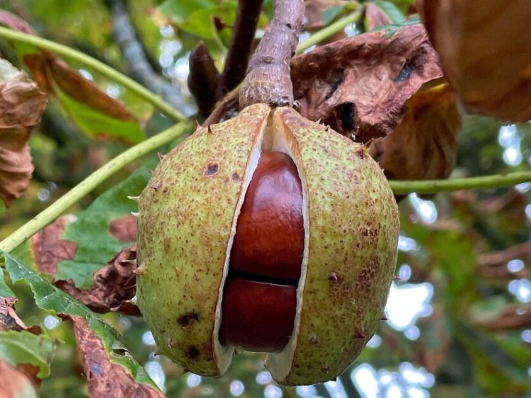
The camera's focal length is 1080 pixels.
the horse chestnut fruit grip opening: 2.2 inches
the glossy brown seed at (270, 221) / the horse chestnut fruit at (266, 246) distance: 0.2 inches
estimated depth of the glossy brown seed at (270, 221): 8.7 inches
